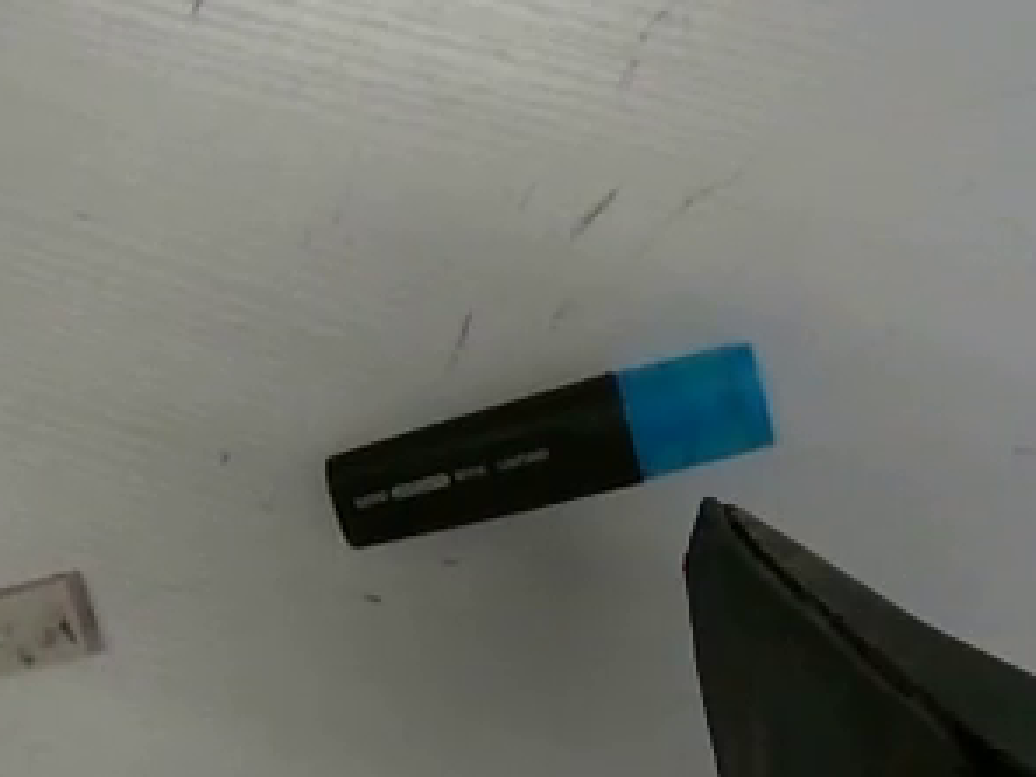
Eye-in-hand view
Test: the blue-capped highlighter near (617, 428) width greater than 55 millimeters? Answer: nope
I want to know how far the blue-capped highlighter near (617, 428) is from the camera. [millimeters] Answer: Maybe 319 millimeters.
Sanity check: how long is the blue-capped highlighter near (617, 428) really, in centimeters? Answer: It comes to about 10.3 centimeters.
